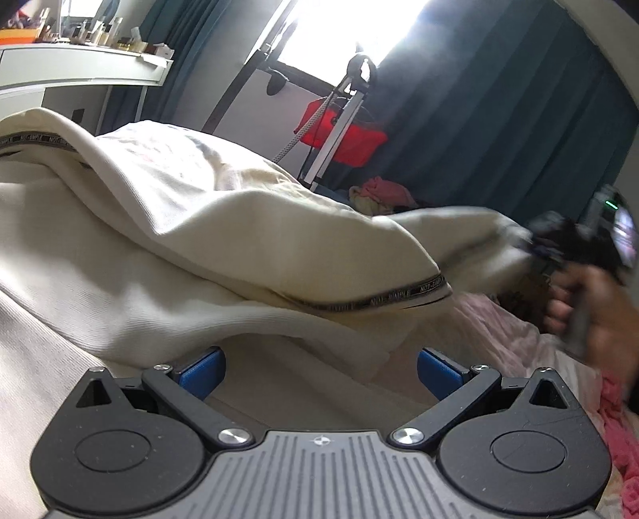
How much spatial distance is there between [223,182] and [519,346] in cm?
69.8

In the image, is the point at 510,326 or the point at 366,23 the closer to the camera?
the point at 510,326

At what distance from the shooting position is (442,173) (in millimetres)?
1496

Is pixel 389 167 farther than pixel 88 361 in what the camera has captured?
Yes

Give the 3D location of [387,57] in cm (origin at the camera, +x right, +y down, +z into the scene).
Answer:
(34.3, -115.5, 125.9)

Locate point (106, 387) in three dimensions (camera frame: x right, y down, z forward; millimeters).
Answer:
(-66, 35, 68)

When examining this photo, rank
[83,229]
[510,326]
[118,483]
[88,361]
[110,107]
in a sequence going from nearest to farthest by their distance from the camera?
[118,483] → [88,361] → [83,229] → [510,326] → [110,107]

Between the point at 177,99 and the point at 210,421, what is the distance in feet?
6.125

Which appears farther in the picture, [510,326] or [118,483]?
[510,326]

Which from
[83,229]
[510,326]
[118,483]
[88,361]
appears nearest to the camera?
[118,483]

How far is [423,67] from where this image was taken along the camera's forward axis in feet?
4.098

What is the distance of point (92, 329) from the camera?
135 mm

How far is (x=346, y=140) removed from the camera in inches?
45.05

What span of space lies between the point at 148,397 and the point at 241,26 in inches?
75.69

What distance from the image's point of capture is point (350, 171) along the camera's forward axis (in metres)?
1.493

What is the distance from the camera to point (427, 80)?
128.2cm

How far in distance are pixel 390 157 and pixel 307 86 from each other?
623 mm

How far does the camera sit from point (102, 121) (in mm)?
1253

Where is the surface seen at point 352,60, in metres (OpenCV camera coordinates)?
(0.097, -0.723, 0.819)

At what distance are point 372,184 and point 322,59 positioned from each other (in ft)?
2.768

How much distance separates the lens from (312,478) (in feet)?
0.153

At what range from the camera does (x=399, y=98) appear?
1351mm

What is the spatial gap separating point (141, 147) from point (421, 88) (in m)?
1.493
